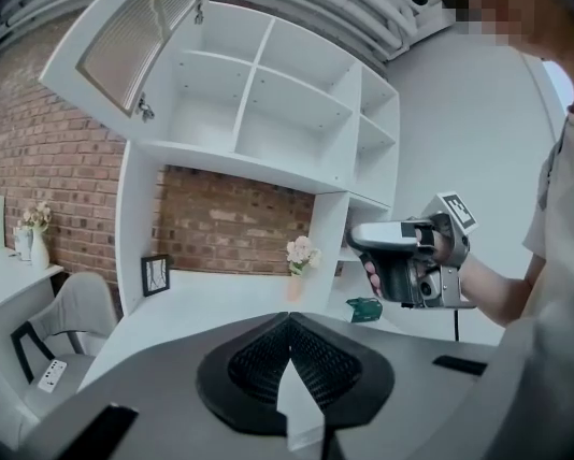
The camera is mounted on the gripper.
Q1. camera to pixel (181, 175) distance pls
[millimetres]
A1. 616 mm.

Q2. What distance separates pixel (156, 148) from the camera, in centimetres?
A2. 35.9 cm.

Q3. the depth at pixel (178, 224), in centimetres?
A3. 64.4 cm.

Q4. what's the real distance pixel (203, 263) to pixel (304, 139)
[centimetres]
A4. 76.4 cm.

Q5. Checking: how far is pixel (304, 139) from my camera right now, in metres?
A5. 0.722 m.

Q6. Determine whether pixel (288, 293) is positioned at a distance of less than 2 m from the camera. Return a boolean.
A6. True

